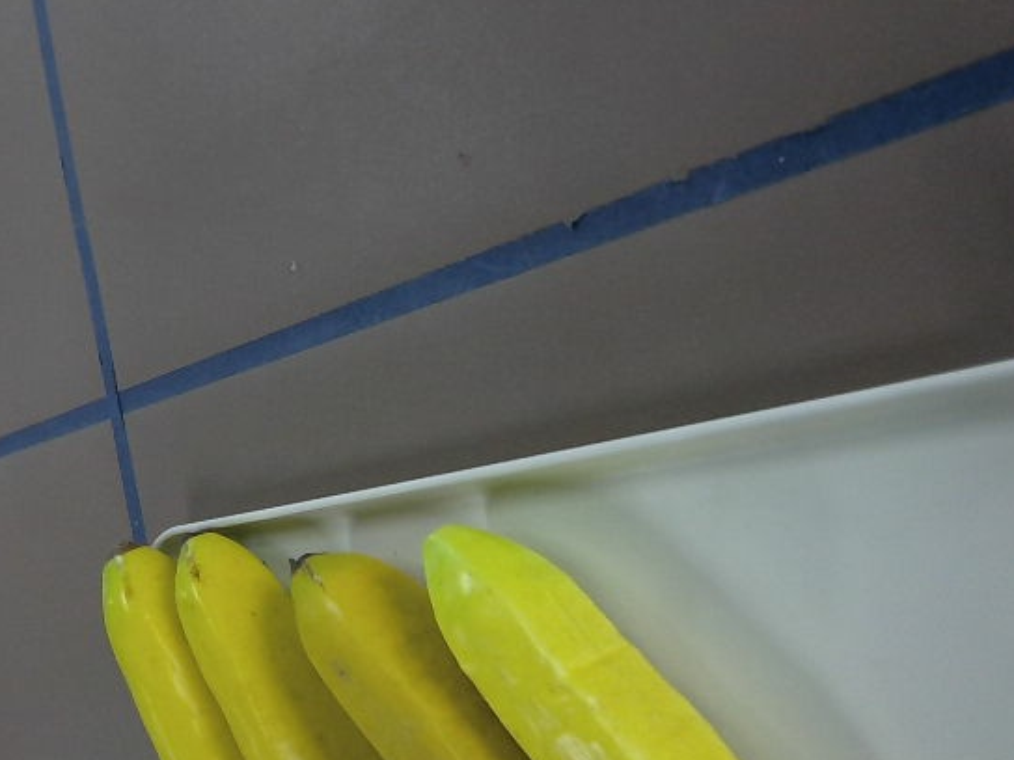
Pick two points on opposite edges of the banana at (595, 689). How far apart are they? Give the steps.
True size ≈ 3.7 cm
Endpoints: (523, 749), (640, 653)
Apparent size = √((640 - 523)² + (749 - 653)²) = 151 px
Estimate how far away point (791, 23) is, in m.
0.20
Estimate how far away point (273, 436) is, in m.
0.32
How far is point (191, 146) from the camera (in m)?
0.33
